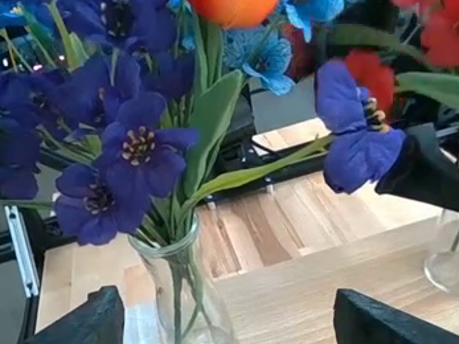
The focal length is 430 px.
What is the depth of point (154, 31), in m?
0.143
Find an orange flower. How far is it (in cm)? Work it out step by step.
Location: (248, 12)
Edge pixels: (196, 9), (273, 9)
Apparent span = 273 − 196 = 77 px
Real span ≈ 2.5 cm
Depth = focal length × real span ÷ apparent span = 430 × 2.5 ÷ 77 = 14.0 cm
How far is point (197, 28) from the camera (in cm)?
15.7
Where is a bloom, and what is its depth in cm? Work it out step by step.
Location: (98, 215)
Edge pixels: (61, 194), (134, 230)
Apparent span = √((134 − 61)² + (230 − 194)²) = 81 px
Real span ≈ 3.2 cm
Depth = focal length × real span ÷ apparent span = 430 × 3.2 ÷ 81 = 17.0 cm
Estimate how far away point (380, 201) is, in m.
0.677
